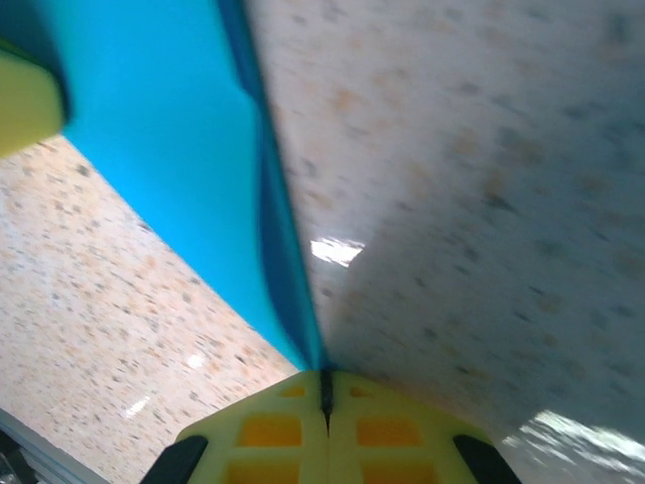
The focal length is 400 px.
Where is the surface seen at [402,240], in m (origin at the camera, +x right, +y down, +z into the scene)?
(0.014, -0.001, 0.069)

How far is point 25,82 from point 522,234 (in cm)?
10.5

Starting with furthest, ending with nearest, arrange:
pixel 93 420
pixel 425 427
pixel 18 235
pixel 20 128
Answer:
pixel 93 420
pixel 18 235
pixel 20 128
pixel 425 427

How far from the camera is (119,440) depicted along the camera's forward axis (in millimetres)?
186

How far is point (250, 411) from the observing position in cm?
7.1

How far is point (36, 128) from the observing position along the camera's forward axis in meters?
0.091

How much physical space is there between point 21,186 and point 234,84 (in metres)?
0.102

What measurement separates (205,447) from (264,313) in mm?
36

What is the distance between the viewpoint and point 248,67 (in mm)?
68

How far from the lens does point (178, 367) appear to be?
127 millimetres

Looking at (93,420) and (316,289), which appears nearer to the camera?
(316,289)

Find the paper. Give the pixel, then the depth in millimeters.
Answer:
(172, 171), 87 millimeters

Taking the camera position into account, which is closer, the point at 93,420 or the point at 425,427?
the point at 425,427

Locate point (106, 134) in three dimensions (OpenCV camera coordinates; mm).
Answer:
(-52, -27, 94)

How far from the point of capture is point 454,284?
0.068m

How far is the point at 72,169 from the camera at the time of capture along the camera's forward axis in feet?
0.359

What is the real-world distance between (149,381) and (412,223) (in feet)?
0.398

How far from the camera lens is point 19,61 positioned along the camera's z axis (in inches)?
3.34
